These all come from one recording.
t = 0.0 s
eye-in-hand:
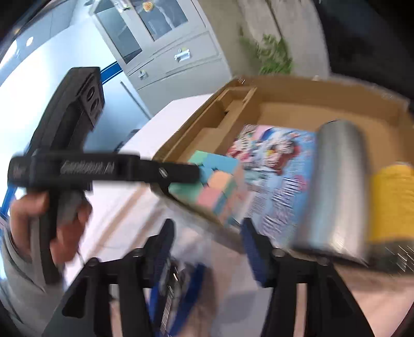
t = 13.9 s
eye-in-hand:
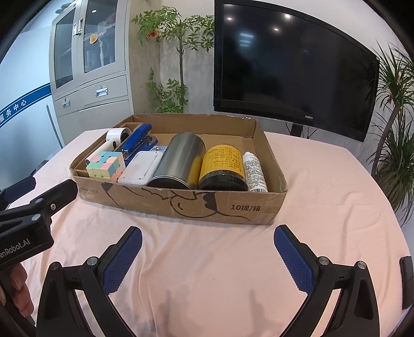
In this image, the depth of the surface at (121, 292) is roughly 185 millimeters.
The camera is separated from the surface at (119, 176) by 304 millimeters.
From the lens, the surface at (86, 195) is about 295 millimeters away.
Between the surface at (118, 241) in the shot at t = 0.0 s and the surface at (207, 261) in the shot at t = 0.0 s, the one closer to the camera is the surface at (207, 261) in the shot at t = 0.0 s.
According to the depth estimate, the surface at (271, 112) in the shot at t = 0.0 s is 376 millimeters from the camera.
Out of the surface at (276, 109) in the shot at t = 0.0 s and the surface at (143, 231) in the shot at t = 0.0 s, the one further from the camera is the surface at (276, 109) in the shot at t = 0.0 s.
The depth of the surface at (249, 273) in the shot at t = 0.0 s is 213 millimeters.
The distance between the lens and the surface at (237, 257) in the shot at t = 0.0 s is 234 millimeters.
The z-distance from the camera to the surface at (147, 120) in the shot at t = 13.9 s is 531 millimeters.
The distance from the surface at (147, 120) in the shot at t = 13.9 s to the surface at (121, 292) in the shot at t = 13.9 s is 540 millimeters.
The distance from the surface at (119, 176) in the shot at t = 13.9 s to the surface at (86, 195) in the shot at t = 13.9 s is 105 millimeters.
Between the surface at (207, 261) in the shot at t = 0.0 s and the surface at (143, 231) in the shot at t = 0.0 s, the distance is 166 millimeters.
